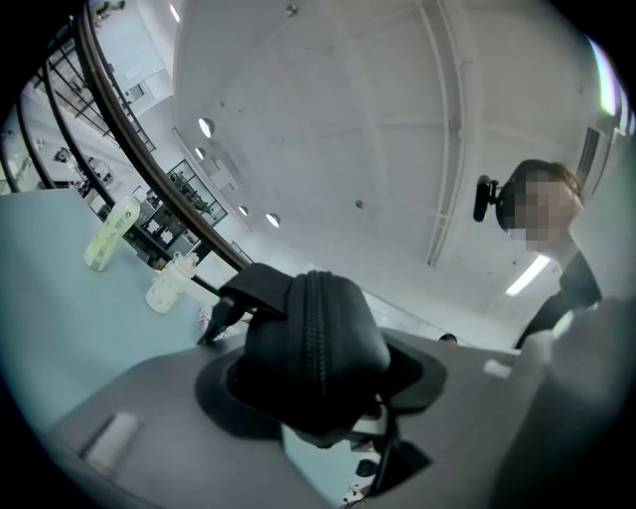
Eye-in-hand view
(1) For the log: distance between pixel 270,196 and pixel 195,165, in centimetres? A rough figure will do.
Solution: 375
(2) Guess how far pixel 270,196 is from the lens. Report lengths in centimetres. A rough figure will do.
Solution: 558
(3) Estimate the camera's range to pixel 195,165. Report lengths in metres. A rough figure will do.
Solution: 4.66
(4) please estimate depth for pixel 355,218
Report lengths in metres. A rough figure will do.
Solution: 4.16
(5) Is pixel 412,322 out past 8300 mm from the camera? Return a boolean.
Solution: False
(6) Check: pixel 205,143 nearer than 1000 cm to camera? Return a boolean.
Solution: True
